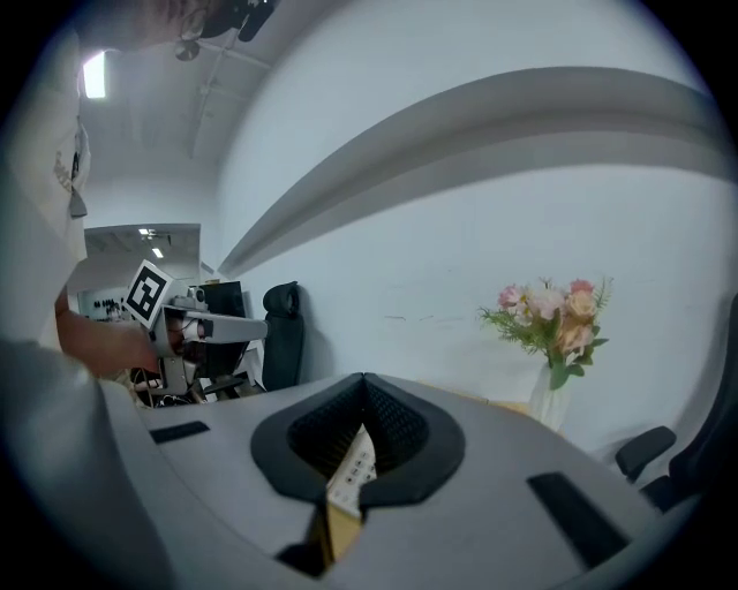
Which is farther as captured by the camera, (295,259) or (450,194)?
(295,259)

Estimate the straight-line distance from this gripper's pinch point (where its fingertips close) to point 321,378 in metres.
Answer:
0.895

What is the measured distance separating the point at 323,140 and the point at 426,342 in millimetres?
697

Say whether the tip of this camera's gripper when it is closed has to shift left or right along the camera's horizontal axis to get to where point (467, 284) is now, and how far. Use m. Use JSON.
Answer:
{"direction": "right", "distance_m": 0.260}

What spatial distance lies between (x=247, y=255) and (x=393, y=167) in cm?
146.4

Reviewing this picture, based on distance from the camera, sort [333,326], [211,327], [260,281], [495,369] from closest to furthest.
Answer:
[211,327], [495,369], [333,326], [260,281]

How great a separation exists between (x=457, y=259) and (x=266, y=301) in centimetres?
94.0

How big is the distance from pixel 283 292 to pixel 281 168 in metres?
0.528

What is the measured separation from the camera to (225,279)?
1951 millimetres

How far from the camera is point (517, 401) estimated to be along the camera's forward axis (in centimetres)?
34.1

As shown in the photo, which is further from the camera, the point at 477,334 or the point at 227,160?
the point at 227,160

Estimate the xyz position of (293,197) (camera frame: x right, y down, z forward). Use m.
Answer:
(-0.305, -0.384, 0.625)

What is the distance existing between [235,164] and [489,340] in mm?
2065

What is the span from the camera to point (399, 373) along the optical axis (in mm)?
564

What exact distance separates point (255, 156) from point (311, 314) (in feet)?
3.356

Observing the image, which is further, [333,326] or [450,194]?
[333,326]

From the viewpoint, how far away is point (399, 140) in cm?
38.5

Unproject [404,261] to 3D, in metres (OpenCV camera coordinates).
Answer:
(0.106, -0.093, 0.510)

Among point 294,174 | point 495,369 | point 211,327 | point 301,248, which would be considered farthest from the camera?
point 301,248

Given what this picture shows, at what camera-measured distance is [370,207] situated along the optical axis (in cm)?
55.5

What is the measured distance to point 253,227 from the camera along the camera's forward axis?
0.824m

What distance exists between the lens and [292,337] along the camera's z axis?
0.705 m

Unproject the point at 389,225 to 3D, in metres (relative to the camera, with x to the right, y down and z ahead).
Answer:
(0.065, -0.210, 0.525)

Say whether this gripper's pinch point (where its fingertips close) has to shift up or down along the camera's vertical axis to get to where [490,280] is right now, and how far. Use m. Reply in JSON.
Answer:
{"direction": "up", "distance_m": 0.081}

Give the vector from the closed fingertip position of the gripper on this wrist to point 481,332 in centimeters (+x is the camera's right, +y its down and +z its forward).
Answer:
(30.0, 5.2, 29.4)

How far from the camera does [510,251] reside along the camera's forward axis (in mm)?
340

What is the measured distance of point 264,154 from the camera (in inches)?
27.41
